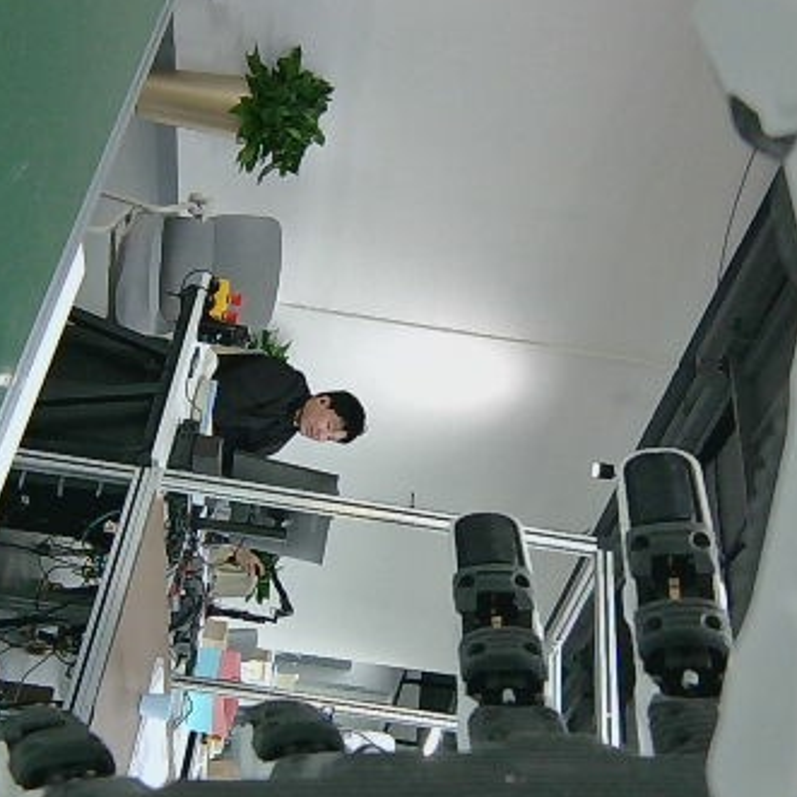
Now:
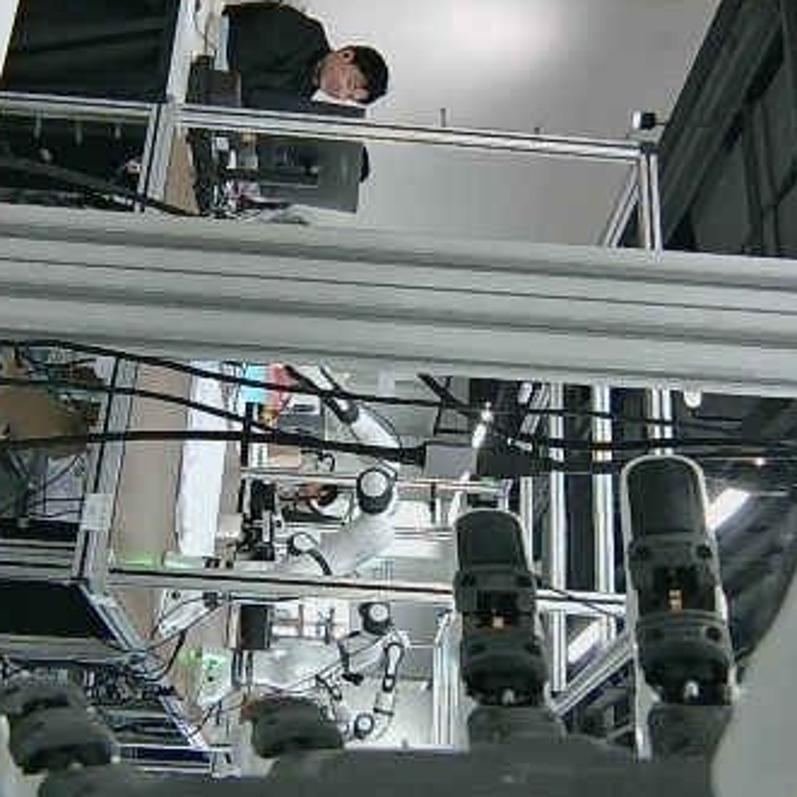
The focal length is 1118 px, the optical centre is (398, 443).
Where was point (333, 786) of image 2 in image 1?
on the gripper
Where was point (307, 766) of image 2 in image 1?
on the gripper
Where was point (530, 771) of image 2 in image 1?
on the gripper
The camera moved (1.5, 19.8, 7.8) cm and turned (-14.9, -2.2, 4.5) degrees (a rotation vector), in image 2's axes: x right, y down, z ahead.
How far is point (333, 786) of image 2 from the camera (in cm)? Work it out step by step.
In image 1: it moves with the camera, so can't triangulate
Depth ≈ 11.7 cm
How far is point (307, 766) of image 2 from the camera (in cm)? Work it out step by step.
In image 1: it moves with the camera, so can't triangulate
Depth ≈ 12.5 cm
